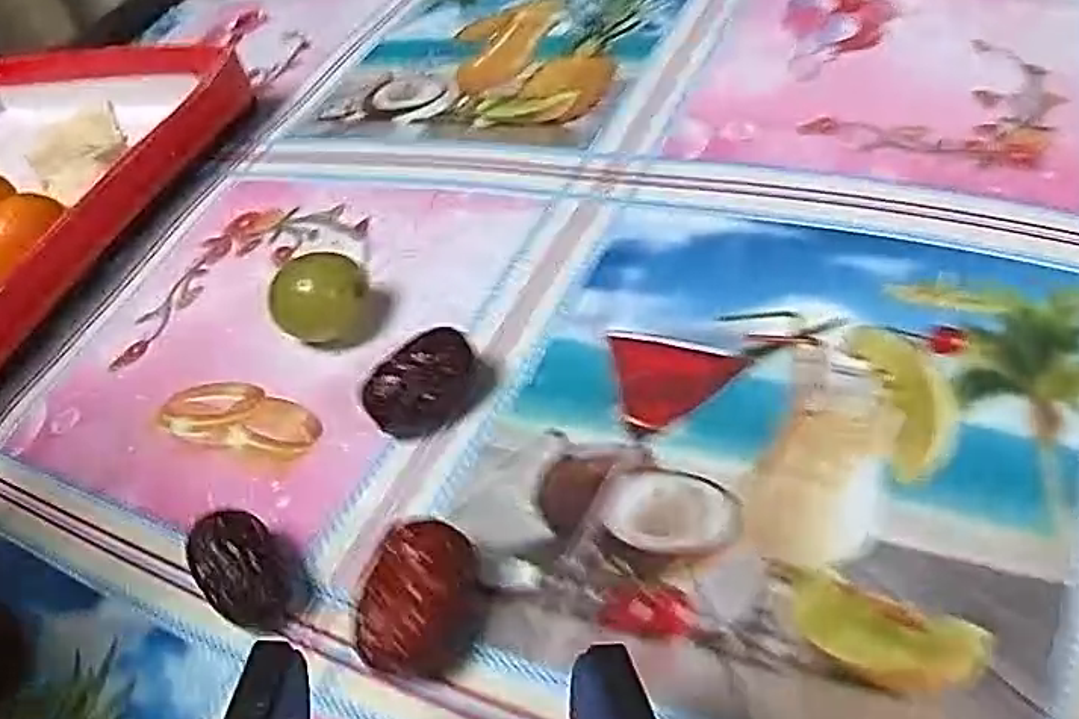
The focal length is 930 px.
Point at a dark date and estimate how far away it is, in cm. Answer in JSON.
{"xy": [421, 594], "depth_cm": 16.2}
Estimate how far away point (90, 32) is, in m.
0.52
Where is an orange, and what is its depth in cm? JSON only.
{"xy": [9, 232], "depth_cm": 28.0}
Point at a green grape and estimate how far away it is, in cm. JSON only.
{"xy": [320, 294], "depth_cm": 22.9}
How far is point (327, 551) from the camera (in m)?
0.20
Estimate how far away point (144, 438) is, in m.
0.24
